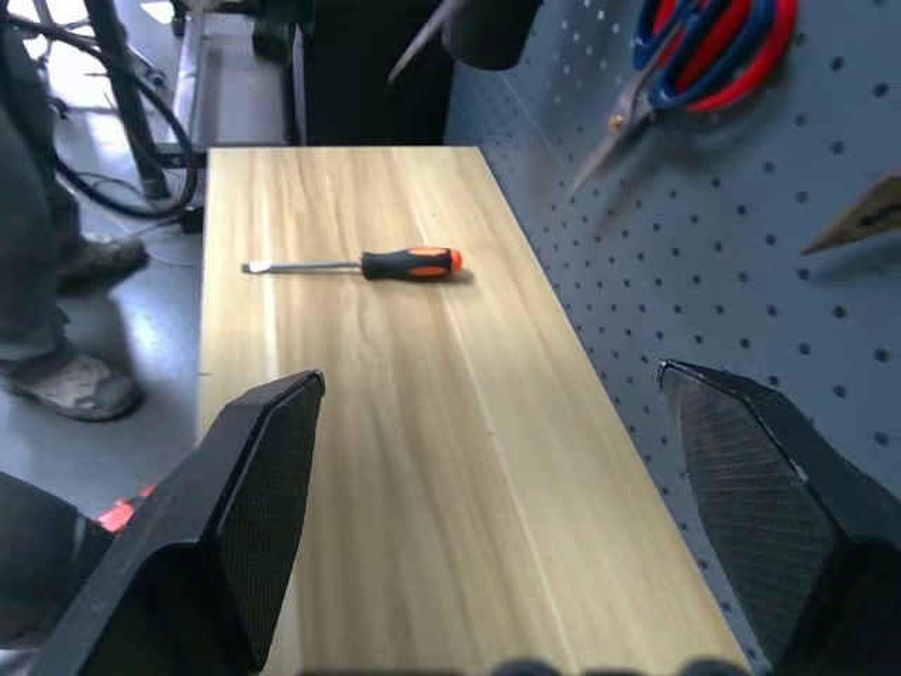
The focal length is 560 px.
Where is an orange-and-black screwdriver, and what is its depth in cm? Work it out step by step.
Position in the image: (417, 264)
Edge pixels: (242, 264), (462, 264)
Size in the image = 462 - 242 = 220 px
Real size ≈ 18.9 cm
Distance from the camera = focal length × real size / size in the image = 560 × 18.9 / 220 = 48.1 cm
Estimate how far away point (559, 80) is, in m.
0.447
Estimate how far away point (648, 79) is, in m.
0.313
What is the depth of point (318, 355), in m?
0.425
